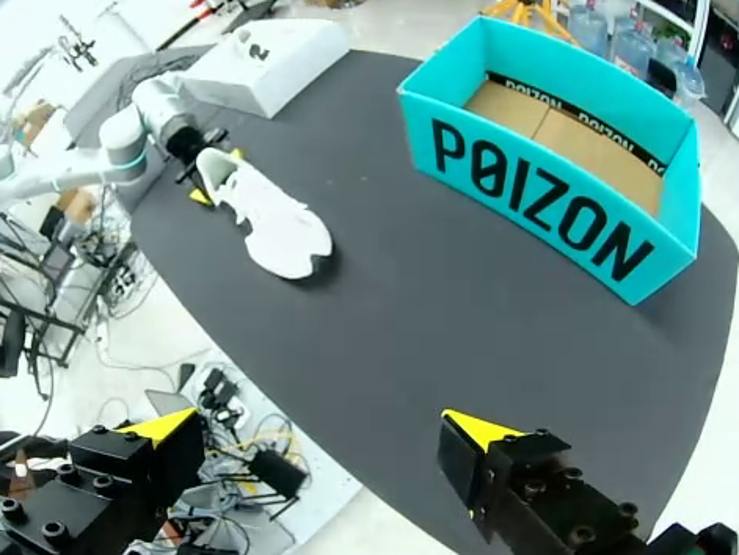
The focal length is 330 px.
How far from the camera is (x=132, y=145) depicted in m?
0.539

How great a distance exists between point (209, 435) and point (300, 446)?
373 millimetres

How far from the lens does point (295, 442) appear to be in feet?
3.328

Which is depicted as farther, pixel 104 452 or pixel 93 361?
pixel 93 361

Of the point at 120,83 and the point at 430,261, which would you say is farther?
the point at 120,83

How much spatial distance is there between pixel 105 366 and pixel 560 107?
230.1cm

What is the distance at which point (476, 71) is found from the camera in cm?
50.6

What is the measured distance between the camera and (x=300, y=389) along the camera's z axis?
422 millimetres

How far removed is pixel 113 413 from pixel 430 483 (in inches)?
73.14

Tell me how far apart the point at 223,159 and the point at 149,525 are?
562 millimetres

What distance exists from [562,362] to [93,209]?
307.9cm

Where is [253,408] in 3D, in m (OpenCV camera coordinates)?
(-0.410, 0.472, 1.078)

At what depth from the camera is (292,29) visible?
2.290ft

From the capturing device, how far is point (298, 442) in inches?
39.86

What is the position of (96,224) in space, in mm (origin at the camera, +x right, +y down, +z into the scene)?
(-2031, -447, 1868)

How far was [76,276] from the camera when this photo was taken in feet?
4.696

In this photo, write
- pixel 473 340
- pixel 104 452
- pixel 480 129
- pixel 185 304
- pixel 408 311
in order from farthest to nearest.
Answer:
pixel 185 304 → pixel 408 311 → pixel 473 340 → pixel 480 129 → pixel 104 452

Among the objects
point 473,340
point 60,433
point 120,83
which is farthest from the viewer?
point 60,433

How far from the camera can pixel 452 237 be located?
45.4cm

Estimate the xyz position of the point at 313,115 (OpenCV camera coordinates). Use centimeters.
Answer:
(-10.6, -33.7, 62.1)

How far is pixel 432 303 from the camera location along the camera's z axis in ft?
1.401

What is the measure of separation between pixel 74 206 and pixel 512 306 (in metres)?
3.041
